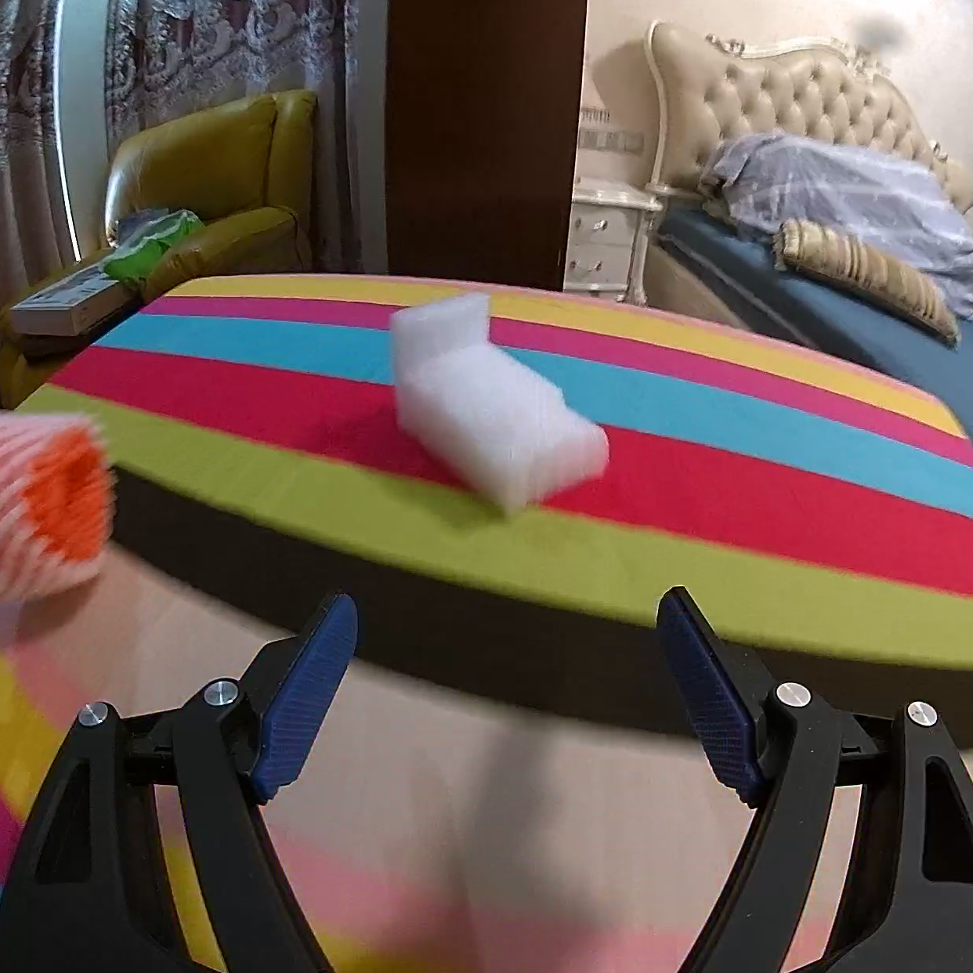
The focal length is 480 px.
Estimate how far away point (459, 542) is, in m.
0.18
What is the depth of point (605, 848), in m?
0.10
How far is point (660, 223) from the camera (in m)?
1.59
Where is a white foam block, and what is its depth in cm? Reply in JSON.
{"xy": [494, 417], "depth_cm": 19.3}
